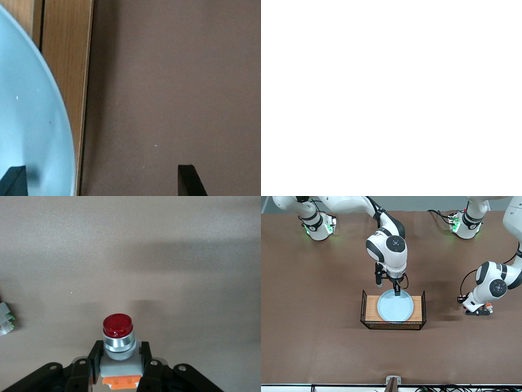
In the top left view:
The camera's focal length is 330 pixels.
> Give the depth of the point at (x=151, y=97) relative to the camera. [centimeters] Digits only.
32.2
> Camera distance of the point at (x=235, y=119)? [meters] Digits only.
0.322
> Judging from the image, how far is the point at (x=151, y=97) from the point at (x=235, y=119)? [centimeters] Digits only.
8.3
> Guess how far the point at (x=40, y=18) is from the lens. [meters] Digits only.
0.149
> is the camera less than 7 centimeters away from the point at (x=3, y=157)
no
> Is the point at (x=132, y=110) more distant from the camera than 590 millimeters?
no
